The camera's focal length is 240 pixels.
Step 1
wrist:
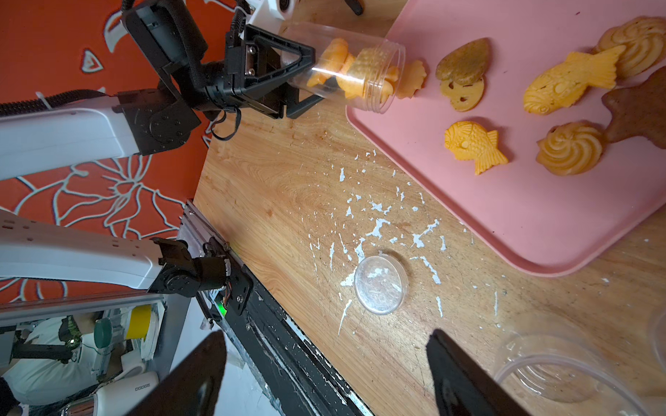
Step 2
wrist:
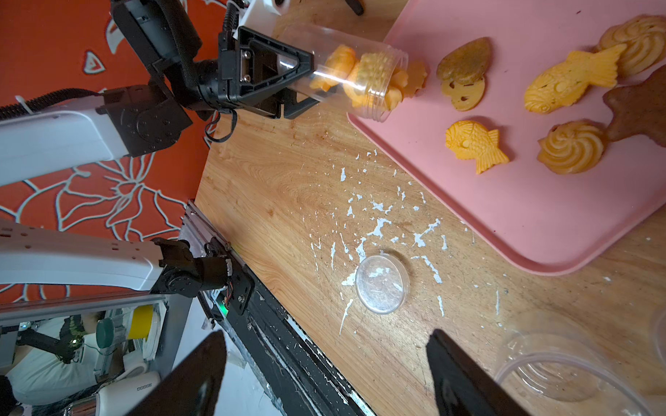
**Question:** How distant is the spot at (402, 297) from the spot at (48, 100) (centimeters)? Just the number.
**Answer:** 43.4

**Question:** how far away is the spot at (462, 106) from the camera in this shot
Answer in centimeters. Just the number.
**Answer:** 26.5

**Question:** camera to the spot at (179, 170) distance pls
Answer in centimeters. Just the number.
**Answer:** 67.8

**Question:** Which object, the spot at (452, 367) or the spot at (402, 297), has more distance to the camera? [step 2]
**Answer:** spot at (402, 297)

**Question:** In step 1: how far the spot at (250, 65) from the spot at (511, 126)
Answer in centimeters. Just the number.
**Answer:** 27.4

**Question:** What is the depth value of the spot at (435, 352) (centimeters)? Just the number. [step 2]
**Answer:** 9.3

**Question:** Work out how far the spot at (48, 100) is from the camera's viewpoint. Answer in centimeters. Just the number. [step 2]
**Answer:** 25.1

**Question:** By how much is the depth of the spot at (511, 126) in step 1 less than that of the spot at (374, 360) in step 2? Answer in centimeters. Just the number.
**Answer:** 6.2

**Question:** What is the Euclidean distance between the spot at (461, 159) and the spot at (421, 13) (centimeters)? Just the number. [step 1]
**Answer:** 19.4

